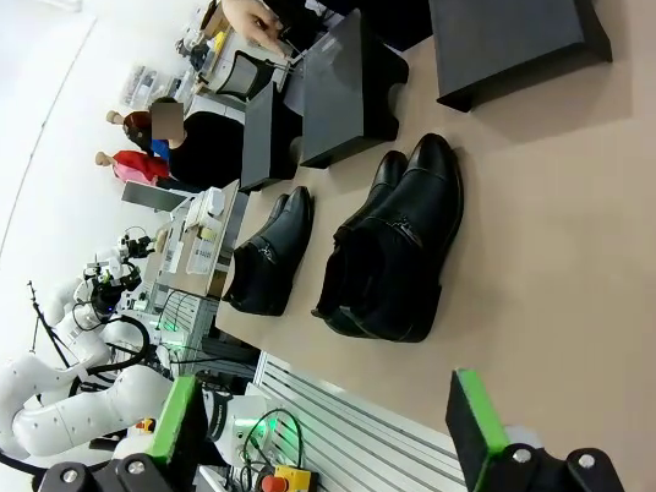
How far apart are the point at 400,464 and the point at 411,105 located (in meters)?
0.573

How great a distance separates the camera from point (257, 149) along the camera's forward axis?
3.546ft

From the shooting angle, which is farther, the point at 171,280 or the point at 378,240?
the point at 171,280

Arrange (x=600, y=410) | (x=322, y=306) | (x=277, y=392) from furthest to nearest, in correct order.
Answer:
(x=277, y=392) > (x=322, y=306) > (x=600, y=410)

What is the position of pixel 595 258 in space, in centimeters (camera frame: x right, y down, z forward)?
(23.8, 0.9, 34.4)

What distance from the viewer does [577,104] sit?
400mm

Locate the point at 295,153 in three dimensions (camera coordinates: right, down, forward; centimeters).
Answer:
(-7.7, -22.3, 105.3)

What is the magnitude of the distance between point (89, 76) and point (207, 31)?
5.394 ft

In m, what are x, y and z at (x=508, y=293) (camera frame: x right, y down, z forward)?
(0.182, 0.046, 0.421)

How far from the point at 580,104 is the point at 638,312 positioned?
0.226m

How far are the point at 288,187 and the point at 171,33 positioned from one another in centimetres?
556.5

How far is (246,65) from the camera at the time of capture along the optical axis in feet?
15.519

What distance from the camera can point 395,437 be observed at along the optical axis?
0.675 meters

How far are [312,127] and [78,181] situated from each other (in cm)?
482.1

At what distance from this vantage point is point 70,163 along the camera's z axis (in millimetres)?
4578

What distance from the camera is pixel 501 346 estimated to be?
1.332ft

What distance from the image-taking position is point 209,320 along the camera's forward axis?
2.147 metres

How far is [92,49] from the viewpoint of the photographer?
4820mm

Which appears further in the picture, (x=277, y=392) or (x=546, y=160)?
(x=277, y=392)

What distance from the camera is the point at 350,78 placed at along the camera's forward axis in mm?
708

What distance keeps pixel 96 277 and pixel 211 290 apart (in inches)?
37.50

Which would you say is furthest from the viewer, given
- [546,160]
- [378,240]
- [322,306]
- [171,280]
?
[171,280]

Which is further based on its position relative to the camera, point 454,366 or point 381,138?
point 381,138
